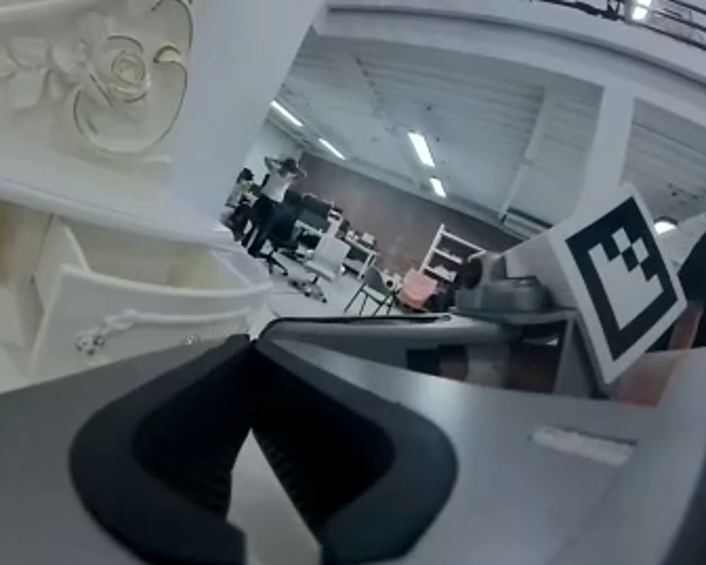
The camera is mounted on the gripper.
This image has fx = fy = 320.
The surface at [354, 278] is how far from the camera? 555.0 cm
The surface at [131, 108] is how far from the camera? 22.2 cm
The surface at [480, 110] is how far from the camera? 299.6 cm
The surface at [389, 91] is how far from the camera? 328.1 cm
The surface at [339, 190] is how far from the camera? 530.1 cm
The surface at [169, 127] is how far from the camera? 27.1 cm
